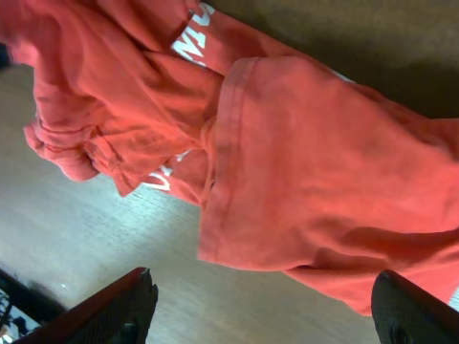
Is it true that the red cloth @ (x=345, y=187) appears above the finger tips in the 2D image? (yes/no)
yes

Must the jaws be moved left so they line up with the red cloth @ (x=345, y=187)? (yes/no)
no

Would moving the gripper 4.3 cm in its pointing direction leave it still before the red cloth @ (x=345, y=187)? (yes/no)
yes

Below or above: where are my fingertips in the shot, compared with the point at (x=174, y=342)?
above

